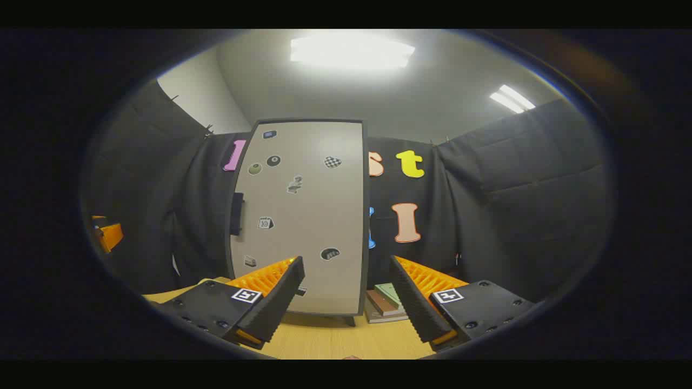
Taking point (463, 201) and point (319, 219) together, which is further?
point (463, 201)

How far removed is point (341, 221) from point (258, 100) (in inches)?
98.92

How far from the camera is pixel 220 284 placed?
0.081 metres

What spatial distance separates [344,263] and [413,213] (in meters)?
0.659

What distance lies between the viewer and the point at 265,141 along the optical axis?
44.2 cm

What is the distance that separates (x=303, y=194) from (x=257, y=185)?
0.128 meters

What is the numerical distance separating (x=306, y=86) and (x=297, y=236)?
7.539 feet

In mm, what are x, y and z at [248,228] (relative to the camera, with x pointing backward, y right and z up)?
(-391, -230, -48)

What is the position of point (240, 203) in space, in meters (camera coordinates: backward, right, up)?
(-0.395, -0.256, 0.022)

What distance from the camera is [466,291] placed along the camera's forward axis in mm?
71

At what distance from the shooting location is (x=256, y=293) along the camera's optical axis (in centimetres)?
8.0

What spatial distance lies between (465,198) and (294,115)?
255.1 cm

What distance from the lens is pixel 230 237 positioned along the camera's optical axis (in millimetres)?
379

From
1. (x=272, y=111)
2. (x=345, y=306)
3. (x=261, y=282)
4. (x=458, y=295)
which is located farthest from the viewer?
(x=272, y=111)

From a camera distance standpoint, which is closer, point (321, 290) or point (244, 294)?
point (244, 294)

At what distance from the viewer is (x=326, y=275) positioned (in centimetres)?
38.2

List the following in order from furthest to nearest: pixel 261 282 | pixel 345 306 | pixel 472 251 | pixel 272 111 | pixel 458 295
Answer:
pixel 272 111 > pixel 472 251 > pixel 345 306 > pixel 261 282 > pixel 458 295

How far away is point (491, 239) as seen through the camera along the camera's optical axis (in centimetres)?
58.0

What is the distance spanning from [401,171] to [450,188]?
297 millimetres

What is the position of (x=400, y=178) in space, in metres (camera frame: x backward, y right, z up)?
(-0.938, 0.323, 0.208)

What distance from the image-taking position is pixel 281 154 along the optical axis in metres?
0.430

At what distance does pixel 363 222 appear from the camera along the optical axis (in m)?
0.395

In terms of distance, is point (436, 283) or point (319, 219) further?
point (319, 219)
